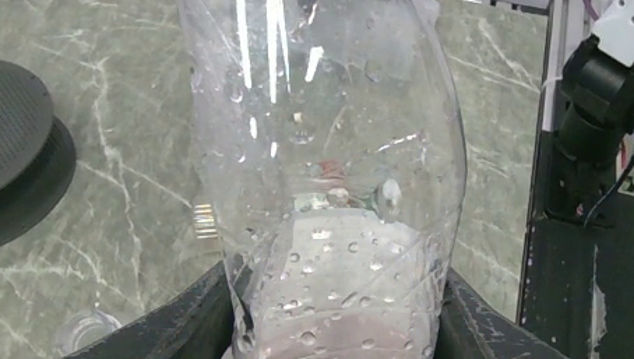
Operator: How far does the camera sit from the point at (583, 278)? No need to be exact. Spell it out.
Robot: fifty-four centimetres
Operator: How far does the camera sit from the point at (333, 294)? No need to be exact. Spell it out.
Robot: eight centimetres
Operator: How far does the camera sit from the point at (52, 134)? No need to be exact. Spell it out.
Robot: sixty-three centimetres
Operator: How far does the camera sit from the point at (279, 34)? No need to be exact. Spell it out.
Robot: eight centimetres
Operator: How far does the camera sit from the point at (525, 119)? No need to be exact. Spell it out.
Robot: sixty-seven centimetres
